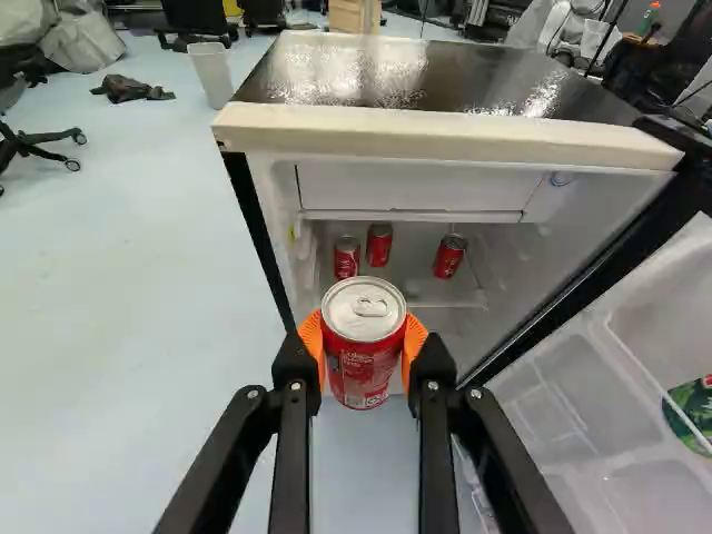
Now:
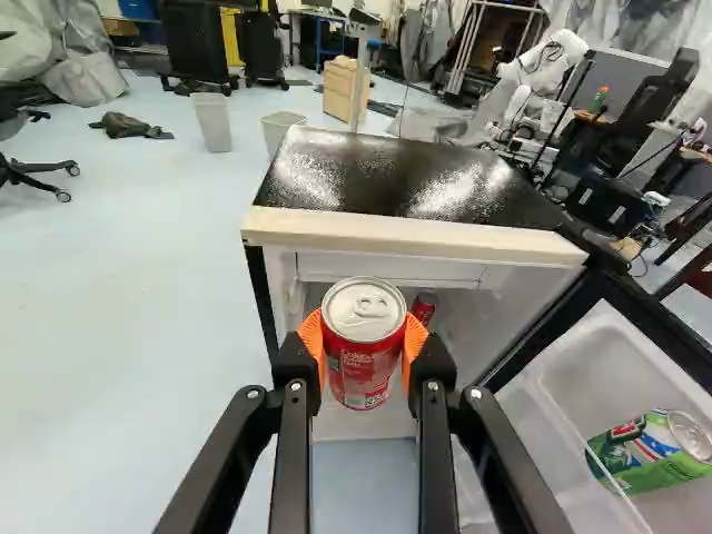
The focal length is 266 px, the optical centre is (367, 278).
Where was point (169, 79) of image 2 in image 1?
[166, 36]
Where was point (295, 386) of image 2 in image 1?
on the gripper
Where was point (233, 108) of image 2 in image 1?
[233, 59]
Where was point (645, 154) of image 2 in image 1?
[705, 77]
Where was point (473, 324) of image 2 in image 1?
[510, 268]
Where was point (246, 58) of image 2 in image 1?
[244, 4]
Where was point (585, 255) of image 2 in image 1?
[678, 154]
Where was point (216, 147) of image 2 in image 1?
[218, 103]
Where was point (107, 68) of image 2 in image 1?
[102, 29]
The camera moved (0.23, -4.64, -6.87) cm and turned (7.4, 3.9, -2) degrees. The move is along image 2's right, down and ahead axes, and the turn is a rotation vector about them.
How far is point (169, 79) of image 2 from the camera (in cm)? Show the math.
In image 1: (166, 36)
Lens distortion: too large to triangulate
Depth by eye: about 390.7 cm
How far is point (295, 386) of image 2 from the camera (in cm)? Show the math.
In image 1: it moves with the camera, so can't triangulate
Depth by eye: about 12.3 cm
